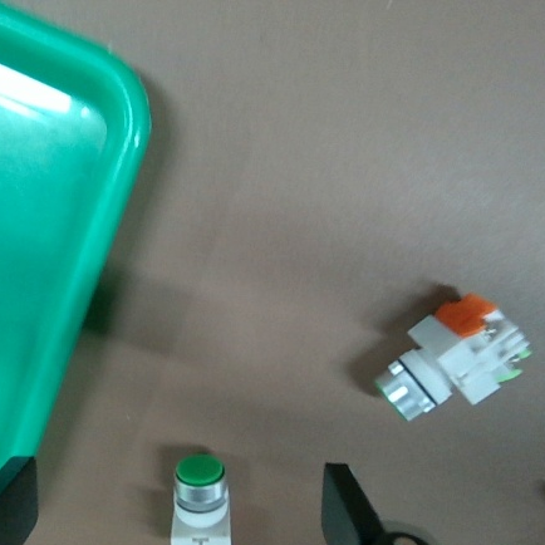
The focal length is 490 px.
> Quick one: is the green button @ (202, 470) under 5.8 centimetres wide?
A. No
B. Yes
B.
